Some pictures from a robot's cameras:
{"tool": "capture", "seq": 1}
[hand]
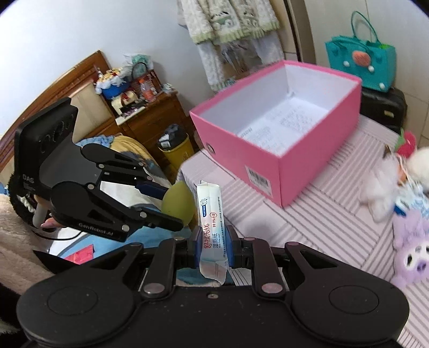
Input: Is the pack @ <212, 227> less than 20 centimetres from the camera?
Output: yes
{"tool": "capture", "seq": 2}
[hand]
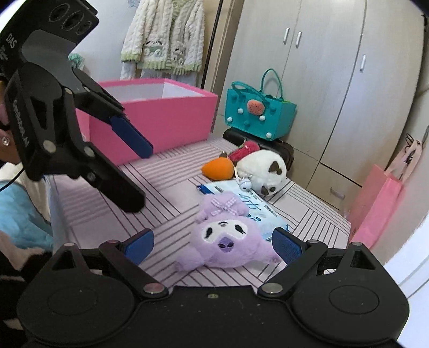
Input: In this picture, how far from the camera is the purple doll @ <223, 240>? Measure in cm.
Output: 19.6
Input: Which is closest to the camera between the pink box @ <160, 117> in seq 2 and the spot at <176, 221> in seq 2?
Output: spot at <176, 221> in seq 2
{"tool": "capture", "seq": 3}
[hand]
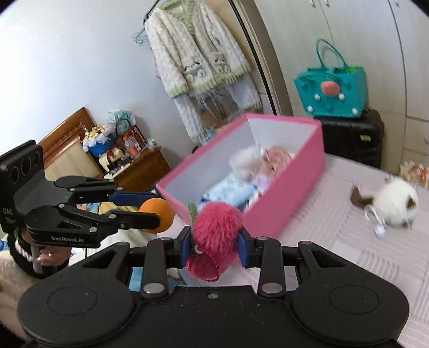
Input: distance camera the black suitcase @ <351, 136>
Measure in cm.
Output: 70.4
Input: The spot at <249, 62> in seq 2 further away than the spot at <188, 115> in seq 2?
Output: yes
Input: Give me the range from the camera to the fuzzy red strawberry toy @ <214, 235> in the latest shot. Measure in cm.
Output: 12.6
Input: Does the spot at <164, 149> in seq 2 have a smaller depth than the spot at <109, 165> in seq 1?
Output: no
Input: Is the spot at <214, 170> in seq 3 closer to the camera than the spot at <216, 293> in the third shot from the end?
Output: no
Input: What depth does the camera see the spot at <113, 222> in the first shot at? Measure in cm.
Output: 16.5
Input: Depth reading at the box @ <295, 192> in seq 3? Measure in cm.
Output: 31.9
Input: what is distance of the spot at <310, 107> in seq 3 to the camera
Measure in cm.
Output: 80.6
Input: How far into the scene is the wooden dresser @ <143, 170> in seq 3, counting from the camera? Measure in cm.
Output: 135.2
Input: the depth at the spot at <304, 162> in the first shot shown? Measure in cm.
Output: 24.9
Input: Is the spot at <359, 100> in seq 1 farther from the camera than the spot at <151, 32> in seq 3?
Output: no
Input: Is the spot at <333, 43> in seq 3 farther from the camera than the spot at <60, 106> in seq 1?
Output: yes
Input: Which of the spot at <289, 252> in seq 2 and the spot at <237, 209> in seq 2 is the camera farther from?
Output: spot at <237, 209> in seq 2
